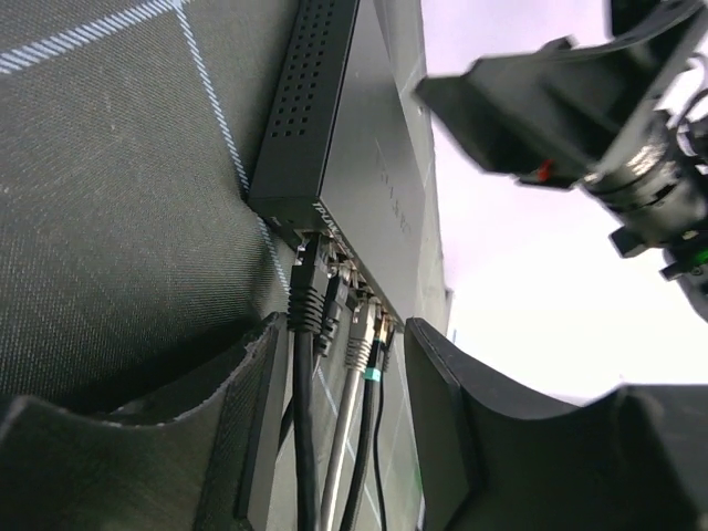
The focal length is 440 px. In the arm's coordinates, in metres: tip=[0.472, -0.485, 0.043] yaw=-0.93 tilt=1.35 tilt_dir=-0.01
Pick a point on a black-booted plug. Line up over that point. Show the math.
Black-booted plug: pixel (308, 293)
Spot straight below the gripper: (325, 320)
Gap right in the image ≈ -0.008 m
Gap up in the image ≈ 0.010 m
Image right, in the arm's axes = (cos(yaw), sin(yaw)) = (cos(-0.93), sin(-0.93)) = (0.598, -0.802)
Image up, in the arm's axes = (-sin(yaw), cos(yaw)) = (0.802, 0.598)
Move = gap right * image right + gap up * image up = -0.008 * (0.598, -0.802) + 0.010 * (0.802, 0.598) = (0.003, 0.012) m
Goal = tip + move = (0.472, -0.485) + (0.003, 0.012) = (0.475, -0.473) m
Distance to move = sqrt(0.003^2 + 0.012^2) = 0.012 m
Lined up to begin with (within 0.02 m)? 0.012 < 0.02, so yes
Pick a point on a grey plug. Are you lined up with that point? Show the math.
Grey plug: pixel (358, 332)
Spot straight below the gripper: (325, 320)
Gap right in the image ≈ 0.058 m
Gap up in the image ≈ -0.012 m
Image right, in the arm's axes = (cos(yaw), sin(yaw)) = (cos(-0.93), sin(-0.93)) = (0.598, -0.802)
Image up, in the arm's axes = (-sin(yaw), cos(yaw)) = (0.802, 0.598)
Move = gap right * image right + gap up * image up = 0.058 * (0.598, -0.802) + (-0.012) * (0.802, 0.598) = (0.025, -0.054) m
Goal = tip + move = (0.472, -0.485) + (0.025, -0.054) = (0.497, -0.539) m
Distance to move = sqrt(0.025^2 + (-0.054)^2) = 0.060 m
Lined up (within 0.02 m)? 0.060 >= 0.02, so no
